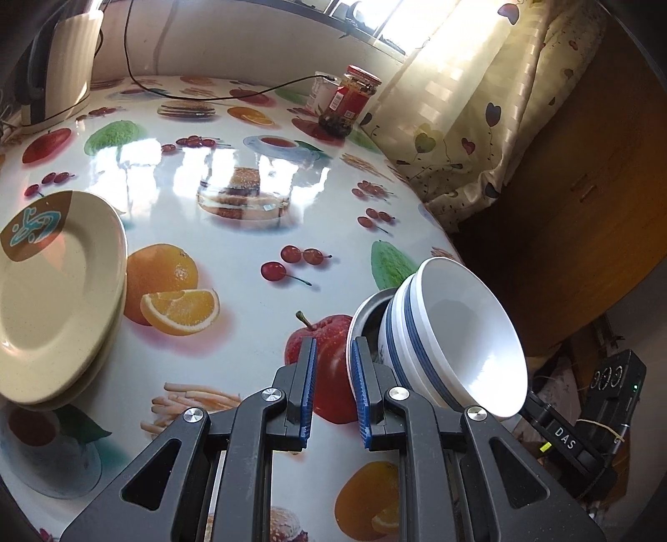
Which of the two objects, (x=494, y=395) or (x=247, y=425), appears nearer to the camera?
(x=247, y=425)

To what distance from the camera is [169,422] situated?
0.348 feet

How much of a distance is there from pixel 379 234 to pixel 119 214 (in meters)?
0.270

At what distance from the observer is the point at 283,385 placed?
85mm

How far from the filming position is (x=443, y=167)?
1.833 feet

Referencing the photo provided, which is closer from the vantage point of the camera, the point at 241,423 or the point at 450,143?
the point at 241,423

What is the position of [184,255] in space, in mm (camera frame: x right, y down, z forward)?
(-109, -18, 166)

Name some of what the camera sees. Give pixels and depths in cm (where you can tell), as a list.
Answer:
- grey metal bowl [365,311]: 16.7 cm
- brown-and-teal corner motif [33,228]

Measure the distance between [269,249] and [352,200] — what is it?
0.477 feet

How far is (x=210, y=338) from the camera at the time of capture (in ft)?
0.479

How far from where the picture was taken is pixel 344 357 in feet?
0.602

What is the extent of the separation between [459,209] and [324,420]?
59.8cm

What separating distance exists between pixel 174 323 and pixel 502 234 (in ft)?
3.459

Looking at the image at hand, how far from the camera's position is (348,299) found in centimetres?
21.6

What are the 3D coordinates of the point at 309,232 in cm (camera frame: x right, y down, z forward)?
(-2.0, -4.5, 24.0)

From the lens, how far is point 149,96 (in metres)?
0.257

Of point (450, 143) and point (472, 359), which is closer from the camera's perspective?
point (472, 359)

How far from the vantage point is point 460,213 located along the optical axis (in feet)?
1.907
